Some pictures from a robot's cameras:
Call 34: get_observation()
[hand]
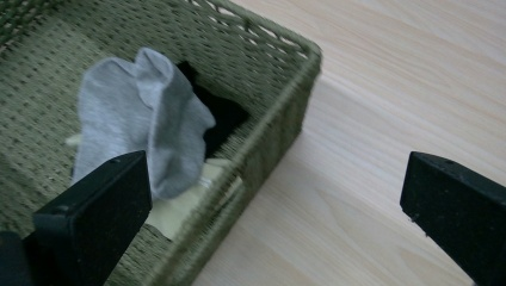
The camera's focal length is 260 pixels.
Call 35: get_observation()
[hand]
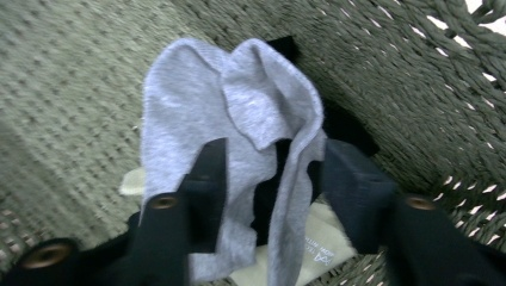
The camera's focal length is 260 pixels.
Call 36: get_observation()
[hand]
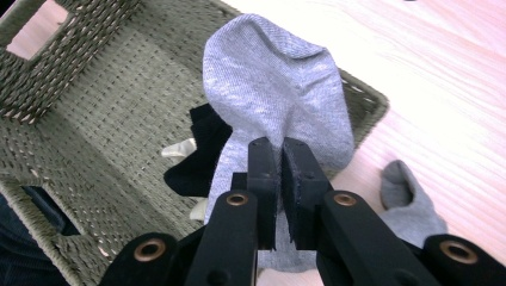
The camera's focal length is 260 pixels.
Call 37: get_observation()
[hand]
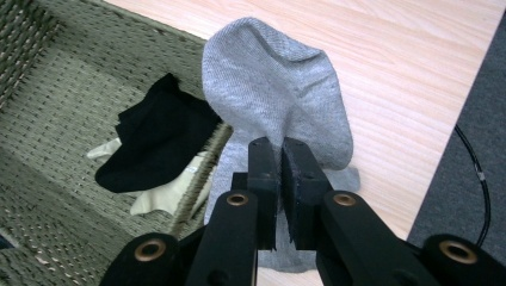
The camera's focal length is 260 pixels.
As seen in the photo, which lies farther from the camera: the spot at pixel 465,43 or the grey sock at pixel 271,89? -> The spot at pixel 465,43 sits farther back.
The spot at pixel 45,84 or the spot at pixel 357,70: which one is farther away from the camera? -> The spot at pixel 45,84 lies farther out.
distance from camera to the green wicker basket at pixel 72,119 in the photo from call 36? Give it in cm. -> Roughly 37.2 cm from the viewpoint.
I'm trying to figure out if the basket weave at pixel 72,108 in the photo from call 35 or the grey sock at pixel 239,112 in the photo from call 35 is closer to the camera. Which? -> The closer one is the grey sock.
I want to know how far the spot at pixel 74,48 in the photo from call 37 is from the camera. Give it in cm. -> The depth is 39.2 cm.
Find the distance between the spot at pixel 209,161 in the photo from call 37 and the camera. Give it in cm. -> Close to 20.0 cm.
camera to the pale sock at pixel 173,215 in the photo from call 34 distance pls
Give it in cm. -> The pale sock at pixel 173,215 in the photo from call 34 sits about 23.3 cm away.
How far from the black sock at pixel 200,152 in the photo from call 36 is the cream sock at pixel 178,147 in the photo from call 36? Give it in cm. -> Around 2.4 cm.
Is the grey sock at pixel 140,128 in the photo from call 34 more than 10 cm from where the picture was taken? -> Yes
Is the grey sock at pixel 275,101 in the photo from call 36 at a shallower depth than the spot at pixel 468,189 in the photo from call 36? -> Yes
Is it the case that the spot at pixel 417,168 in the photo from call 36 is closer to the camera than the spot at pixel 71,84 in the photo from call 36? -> Yes
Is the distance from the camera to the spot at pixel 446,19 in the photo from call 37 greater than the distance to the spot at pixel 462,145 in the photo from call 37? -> No
